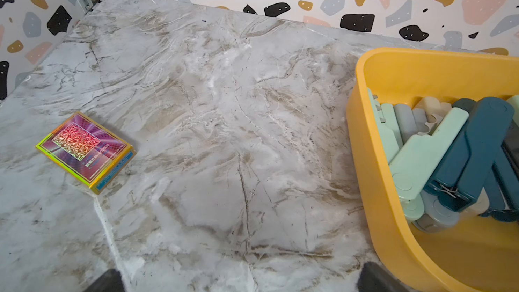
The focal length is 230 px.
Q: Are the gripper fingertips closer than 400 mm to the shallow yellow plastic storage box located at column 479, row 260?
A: Yes
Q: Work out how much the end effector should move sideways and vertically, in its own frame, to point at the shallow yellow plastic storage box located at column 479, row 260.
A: Right by 231 mm and down by 104 mm
